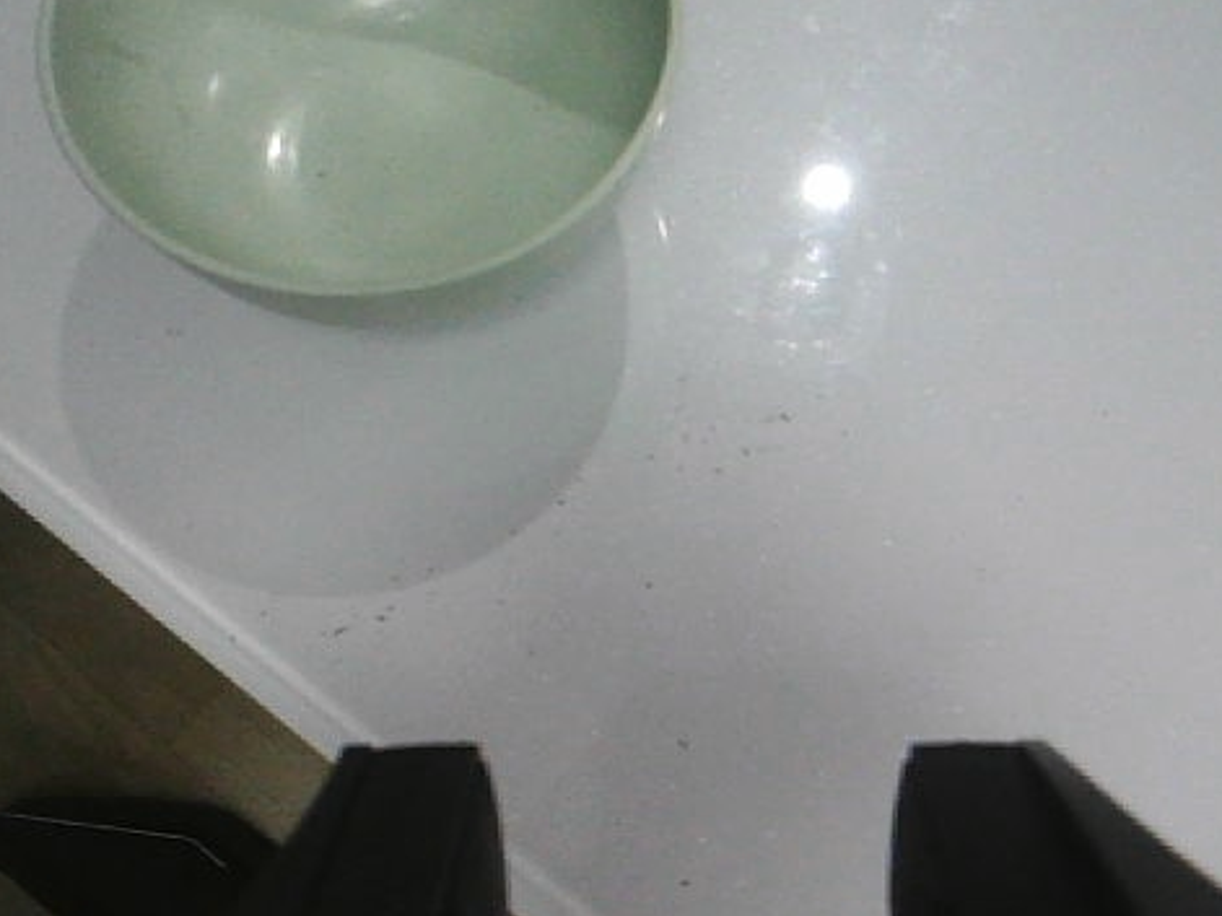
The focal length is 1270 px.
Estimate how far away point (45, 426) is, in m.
0.306
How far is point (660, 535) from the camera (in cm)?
30.3
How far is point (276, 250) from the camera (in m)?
0.311
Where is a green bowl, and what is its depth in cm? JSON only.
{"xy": [338, 99], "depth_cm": 33.2}
